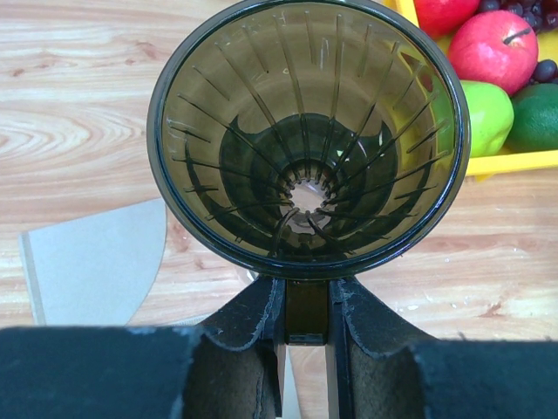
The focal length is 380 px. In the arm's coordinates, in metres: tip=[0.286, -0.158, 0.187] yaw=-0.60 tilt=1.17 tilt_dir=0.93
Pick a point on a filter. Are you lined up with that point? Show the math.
Filter: pixel (308, 118)
Spot straight below the gripper: (307, 257)
Gap right in the picture ≈ 0.000 m
Gap up in the picture ≈ 0.065 m
Picture right, in the arm's axes = (cos(yaw), sin(yaw)) = (cos(-0.60), sin(-0.60)) = (0.825, -0.565)
Picture up, in the arm's axes = (-sin(yaw), cos(yaw)) = (0.565, 0.825)
Move = gap right × picture right + gap up × picture up = 0.000 × (0.825, -0.565) + 0.065 × (0.565, 0.825) = (0.037, 0.054) m
New position = tip + move = (0.286, -0.158) + (0.037, 0.054) = (0.323, -0.104) m
Length of the move = √(0.037² + 0.054²) = 0.065 m
Lined up (within 0.02 m)? 0.065 ≥ 0.02, so no
